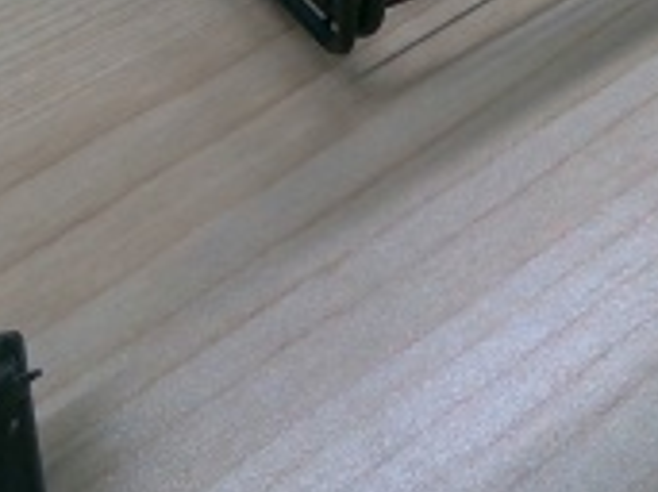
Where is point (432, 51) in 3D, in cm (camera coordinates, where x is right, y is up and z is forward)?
(1.6, 3.0, 13.2)

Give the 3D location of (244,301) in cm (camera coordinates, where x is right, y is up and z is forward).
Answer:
(-1.1, -0.8, 11.0)

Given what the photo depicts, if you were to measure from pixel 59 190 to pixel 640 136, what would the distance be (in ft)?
0.28

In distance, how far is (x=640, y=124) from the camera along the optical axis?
123mm

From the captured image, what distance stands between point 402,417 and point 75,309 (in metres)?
0.04

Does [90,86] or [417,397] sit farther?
[90,86]

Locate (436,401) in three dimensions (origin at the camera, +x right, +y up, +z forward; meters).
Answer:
(0.013, -0.019, 0.102)

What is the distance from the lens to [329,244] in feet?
0.38

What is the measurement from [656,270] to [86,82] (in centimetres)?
8.8

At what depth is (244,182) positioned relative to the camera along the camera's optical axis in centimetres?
12.0

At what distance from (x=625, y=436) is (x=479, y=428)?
18 millimetres

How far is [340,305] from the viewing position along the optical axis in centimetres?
10.9

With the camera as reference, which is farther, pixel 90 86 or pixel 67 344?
pixel 90 86

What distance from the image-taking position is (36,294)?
11.2cm

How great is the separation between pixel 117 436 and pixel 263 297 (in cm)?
2.5

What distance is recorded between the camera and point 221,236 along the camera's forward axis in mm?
116

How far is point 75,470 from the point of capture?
0.324 ft

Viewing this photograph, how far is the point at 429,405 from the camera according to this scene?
102 mm

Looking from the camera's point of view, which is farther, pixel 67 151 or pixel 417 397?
pixel 67 151

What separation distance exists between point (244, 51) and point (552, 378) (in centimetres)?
6.9

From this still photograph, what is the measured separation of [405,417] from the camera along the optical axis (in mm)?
101
